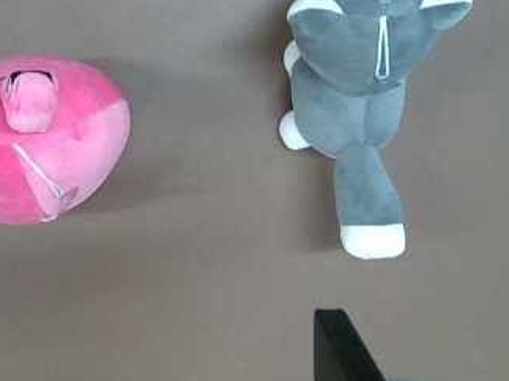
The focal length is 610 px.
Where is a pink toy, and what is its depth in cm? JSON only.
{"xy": [19, 136], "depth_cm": 46.1}
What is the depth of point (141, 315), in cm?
62.4
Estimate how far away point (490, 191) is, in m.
0.61
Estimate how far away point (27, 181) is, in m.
0.48
